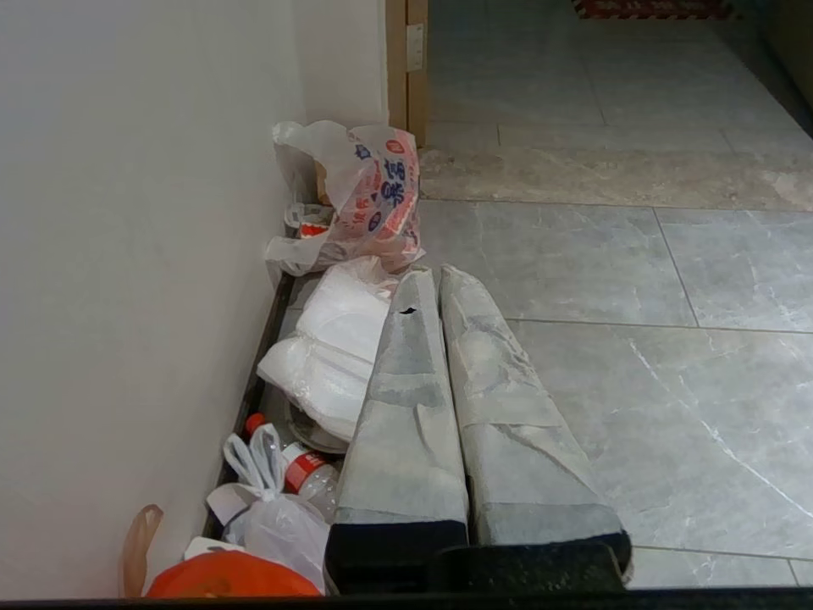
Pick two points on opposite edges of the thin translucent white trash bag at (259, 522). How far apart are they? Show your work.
Real span ≈ 10.8 cm
Endpoints: (226, 541), (302, 499)
Span in the image = √((302 − 226)² + (541 − 499)²) = 87 px
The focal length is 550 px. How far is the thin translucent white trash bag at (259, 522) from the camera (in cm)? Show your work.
Distance = focal length × real span ÷ span in the image = 550 × 10.8 ÷ 87 = 68.3 cm
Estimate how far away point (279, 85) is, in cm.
96.5
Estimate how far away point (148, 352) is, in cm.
56.9
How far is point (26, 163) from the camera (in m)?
0.390
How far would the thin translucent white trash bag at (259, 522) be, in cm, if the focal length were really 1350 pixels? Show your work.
Distance = focal length × real span ÷ span in the image = 1350 × 10.8 ÷ 87 = 167.6 cm
